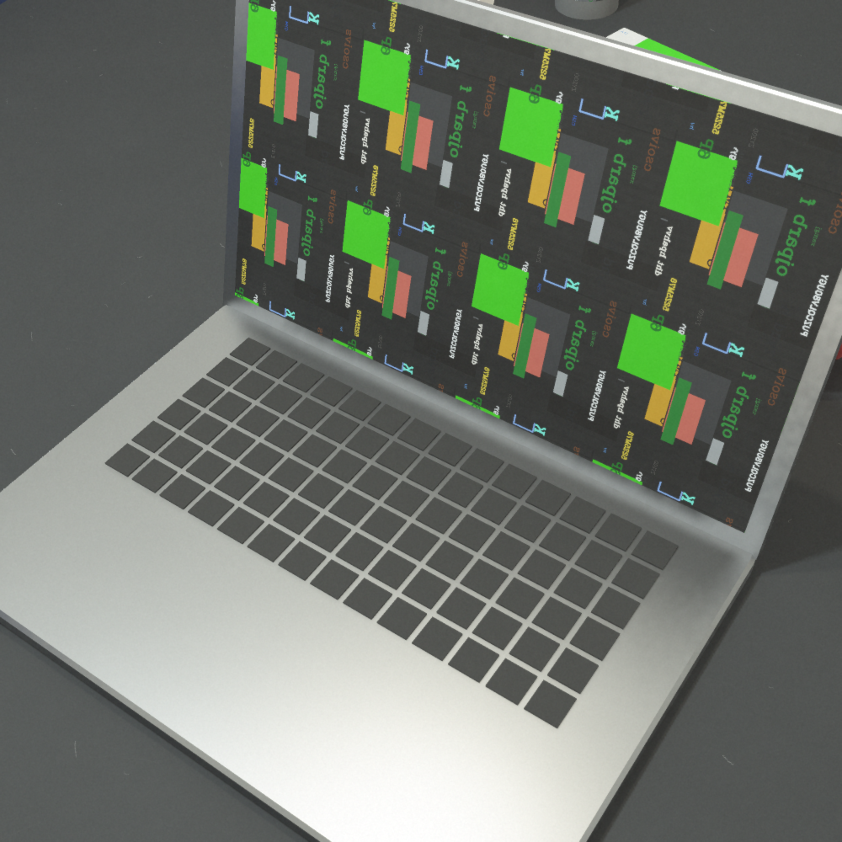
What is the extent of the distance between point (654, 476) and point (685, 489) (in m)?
0.016

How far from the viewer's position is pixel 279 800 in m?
0.447

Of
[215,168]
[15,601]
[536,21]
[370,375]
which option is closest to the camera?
[536,21]

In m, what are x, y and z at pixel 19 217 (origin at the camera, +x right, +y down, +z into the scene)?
(-0.262, -0.133, 0.739)

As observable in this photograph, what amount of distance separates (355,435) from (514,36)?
0.686ft

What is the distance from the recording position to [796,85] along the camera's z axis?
816 mm

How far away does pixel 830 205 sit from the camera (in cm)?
43.9

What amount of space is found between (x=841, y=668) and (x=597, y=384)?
16.5cm

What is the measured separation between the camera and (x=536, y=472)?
559 millimetres

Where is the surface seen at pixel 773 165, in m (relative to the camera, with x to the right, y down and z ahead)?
(0.139, -0.101, 0.445)

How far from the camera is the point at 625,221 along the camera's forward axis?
19.32 inches

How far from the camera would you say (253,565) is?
526 millimetres

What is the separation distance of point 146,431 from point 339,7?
0.232m

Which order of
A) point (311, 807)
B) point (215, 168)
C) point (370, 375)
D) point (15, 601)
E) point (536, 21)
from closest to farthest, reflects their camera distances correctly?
point (311, 807) < point (536, 21) < point (15, 601) < point (370, 375) < point (215, 168)

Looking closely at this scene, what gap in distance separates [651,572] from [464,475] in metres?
0.104

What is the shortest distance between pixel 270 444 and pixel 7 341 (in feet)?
0.626

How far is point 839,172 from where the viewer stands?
1.418 feet

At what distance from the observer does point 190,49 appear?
2.897 ft

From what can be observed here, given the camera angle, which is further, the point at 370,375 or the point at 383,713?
the point at 370,375

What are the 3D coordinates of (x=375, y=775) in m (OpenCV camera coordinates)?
(-0.018, 0.142, 0.453)

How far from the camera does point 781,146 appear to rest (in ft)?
1.445

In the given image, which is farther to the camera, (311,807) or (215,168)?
(215,168)
